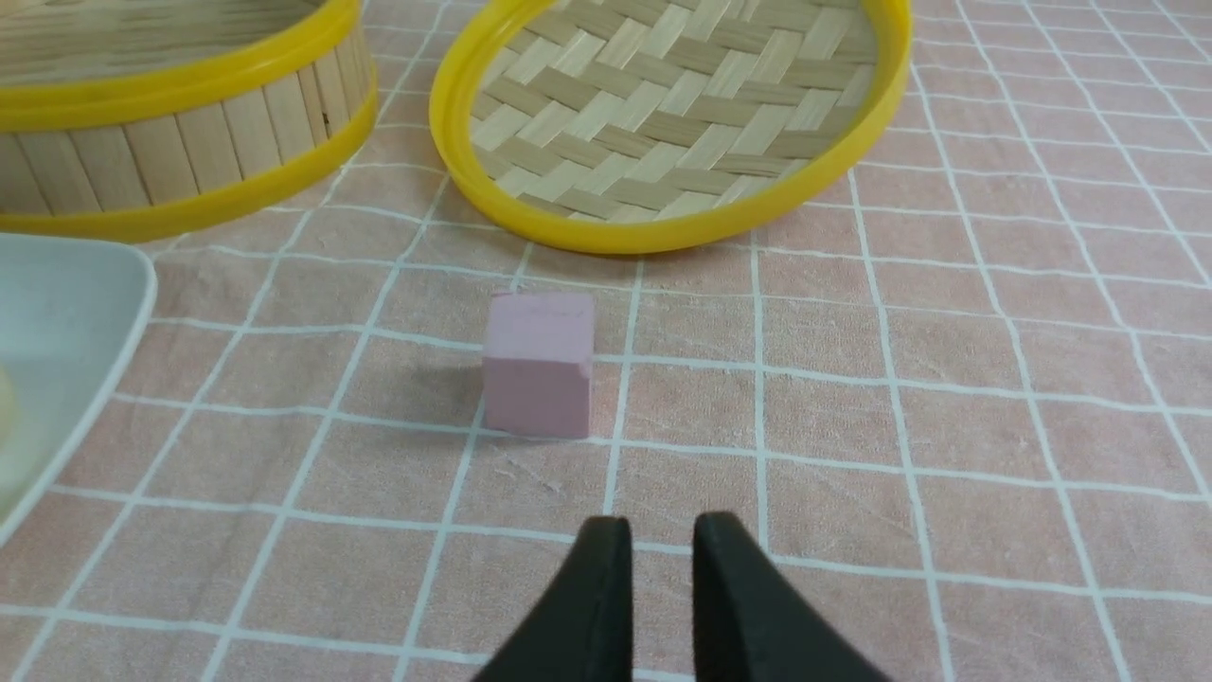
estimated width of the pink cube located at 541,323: 0.033 meters
